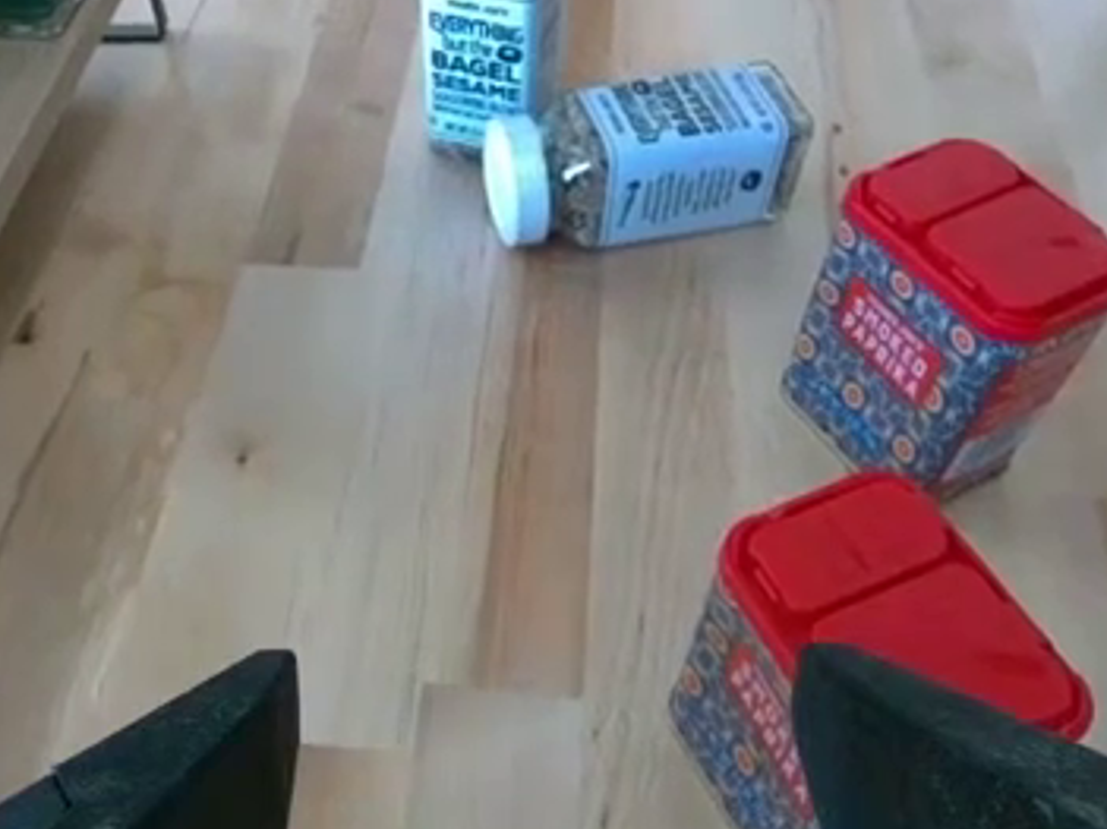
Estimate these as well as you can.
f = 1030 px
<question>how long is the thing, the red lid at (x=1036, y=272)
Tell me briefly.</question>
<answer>About 6.4 cm.</answer>
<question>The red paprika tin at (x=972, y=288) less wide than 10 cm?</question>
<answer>Yes.</answer>
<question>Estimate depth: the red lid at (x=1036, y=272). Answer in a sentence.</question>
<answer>Its depth is about 24.8 cm.</answer>
